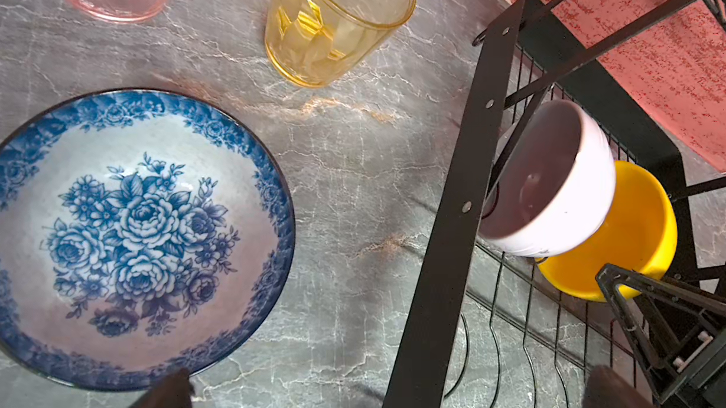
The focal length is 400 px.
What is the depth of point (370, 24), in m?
0.226
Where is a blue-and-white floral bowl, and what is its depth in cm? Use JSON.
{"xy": [126, 221], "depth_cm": 20.2}
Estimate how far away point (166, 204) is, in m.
0.213
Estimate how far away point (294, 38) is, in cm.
25.0
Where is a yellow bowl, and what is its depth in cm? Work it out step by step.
Position in the image: (634, 238)
Opposite edges: (581, 297), (663, 188)
Span in pixels = √((663 − 581)² + (297 − 188)²) = 136 px
Physical span ≈ 9.6 cm
Distance = focal length × physical span / span in pixels = 400 × 9.6 / 136 = 28.2 cm
